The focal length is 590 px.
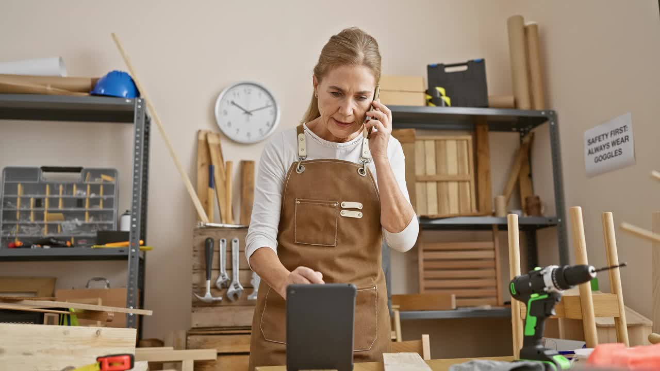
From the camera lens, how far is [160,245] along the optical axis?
3346mm

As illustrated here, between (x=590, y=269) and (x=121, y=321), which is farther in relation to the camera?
(x=121, y=321)

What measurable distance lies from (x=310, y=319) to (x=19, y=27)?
3.19 metres

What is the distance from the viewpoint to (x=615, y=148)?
2783mm

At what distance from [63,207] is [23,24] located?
1143 mm

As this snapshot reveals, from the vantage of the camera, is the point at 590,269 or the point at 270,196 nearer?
the point at 590,269

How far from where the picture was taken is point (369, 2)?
3758 mm

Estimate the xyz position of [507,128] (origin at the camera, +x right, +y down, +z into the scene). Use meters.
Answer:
(1.10, -0.35, 3.67)

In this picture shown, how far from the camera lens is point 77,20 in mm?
3471

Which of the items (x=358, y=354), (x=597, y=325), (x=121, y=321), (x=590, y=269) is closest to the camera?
(x=590, y=269)

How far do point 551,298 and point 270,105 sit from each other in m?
2.69

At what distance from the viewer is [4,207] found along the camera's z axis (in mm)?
3072

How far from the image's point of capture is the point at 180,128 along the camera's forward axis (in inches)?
136

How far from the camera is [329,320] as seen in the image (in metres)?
1.01

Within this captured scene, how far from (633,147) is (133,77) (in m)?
2.54

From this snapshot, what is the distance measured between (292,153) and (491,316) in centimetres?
191

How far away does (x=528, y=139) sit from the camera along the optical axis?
360 cm

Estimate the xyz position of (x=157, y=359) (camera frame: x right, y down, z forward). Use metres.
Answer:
(-0.67, 0.67, 2.28)

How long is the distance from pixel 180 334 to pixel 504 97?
7.36ft

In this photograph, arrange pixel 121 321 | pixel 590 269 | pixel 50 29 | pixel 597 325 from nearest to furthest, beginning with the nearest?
pixel 590 269 < pixel 597 325 < pixel 121 321 < pixel 50 29

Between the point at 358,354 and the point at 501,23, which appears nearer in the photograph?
the point at 358,354

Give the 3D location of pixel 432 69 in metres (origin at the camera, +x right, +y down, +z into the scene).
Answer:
(0.60, -0.67, 3.43)

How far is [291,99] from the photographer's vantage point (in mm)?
3555
